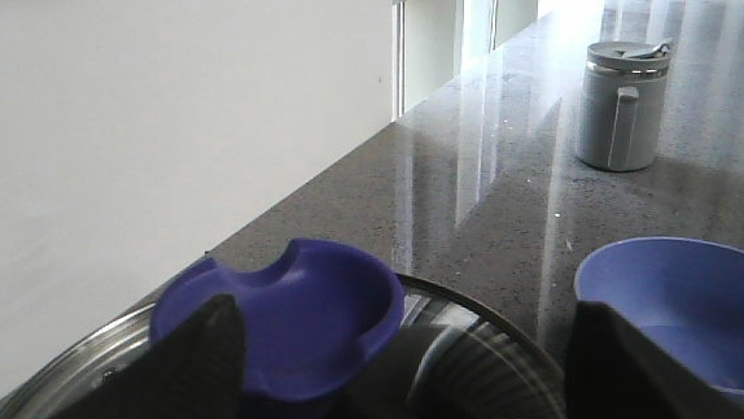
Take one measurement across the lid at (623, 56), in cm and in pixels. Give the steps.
True size ≈ 8.3 cm
Opposite edges: (587, 56), (669, 56)
Size in the image = 669 - 587 = 82 px
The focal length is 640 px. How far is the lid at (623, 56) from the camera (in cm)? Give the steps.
Depth = focal length × true size / size in the image = 640 × 8.3 / 82 = 64.8 cm
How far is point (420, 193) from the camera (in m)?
0.64
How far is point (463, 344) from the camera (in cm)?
20.7
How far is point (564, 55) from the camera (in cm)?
114.8
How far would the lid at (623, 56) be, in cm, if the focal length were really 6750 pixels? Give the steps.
Depth = focal length × true size / size in the image = 6750 × 8.3 / 82 = 683.2 cm
